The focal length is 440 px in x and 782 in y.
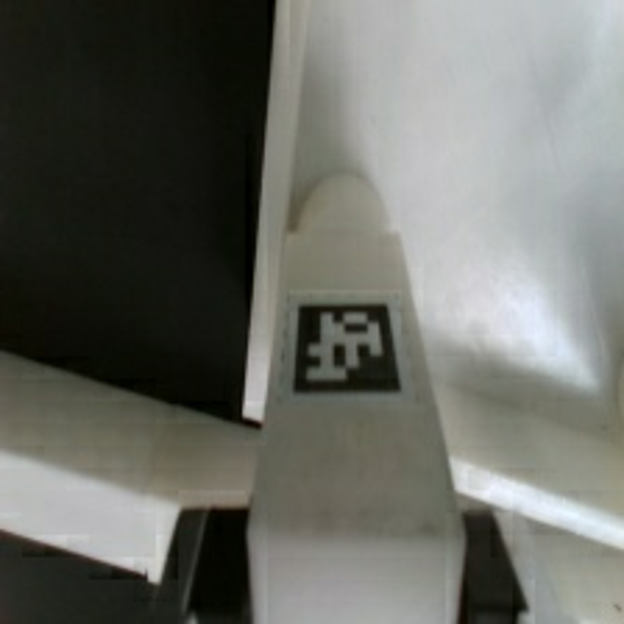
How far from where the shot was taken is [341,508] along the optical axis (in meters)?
0.07

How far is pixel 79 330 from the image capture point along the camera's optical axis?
165 millimetres

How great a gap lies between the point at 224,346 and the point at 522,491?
4.14 inches

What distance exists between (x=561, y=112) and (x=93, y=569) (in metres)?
0.21

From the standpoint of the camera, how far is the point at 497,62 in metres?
0.13

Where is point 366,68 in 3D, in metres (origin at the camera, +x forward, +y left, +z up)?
(0.133, -0.015, 0.041)

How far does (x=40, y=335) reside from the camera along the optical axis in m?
0.17

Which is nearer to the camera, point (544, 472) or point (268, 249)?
point (268, 249)

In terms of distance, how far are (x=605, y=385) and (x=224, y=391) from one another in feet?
0.46

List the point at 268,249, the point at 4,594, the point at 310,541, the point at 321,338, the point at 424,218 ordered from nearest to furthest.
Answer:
1. the point at 310,541
2. the point at 321,338
3. the point at 268,249
4. the point at 424,218
5. the point at 4,594

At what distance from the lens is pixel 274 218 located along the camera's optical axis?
123 mm

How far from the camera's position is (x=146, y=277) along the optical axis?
6.22 inches

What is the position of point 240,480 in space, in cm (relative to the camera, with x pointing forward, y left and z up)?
(16.1, 2.8, -3.6)

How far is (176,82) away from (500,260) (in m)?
0.11

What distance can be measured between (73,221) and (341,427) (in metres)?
0.12

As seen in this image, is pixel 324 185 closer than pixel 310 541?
No

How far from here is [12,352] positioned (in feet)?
0.55

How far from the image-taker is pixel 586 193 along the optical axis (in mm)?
140

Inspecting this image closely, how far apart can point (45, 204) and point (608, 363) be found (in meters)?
0.20

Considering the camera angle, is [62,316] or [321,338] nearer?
[321,338]

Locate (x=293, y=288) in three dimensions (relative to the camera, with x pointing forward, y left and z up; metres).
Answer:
(0.099, 0.005, 0.002)

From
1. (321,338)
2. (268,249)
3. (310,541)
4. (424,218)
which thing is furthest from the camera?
(424,218)

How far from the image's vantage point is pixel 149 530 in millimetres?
152
